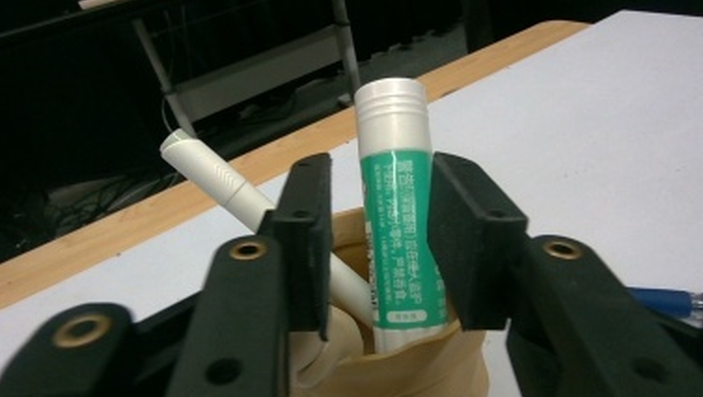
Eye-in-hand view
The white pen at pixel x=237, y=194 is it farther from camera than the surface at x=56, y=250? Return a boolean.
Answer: False
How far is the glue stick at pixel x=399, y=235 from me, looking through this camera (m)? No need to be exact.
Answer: 0.12 metres
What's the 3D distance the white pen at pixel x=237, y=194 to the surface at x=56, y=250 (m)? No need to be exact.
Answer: 0.31 metres
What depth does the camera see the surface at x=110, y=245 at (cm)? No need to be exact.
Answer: 34 centimetres
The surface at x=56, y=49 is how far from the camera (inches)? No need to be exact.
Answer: 52 inches
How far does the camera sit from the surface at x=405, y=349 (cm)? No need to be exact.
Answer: 11 centimetres
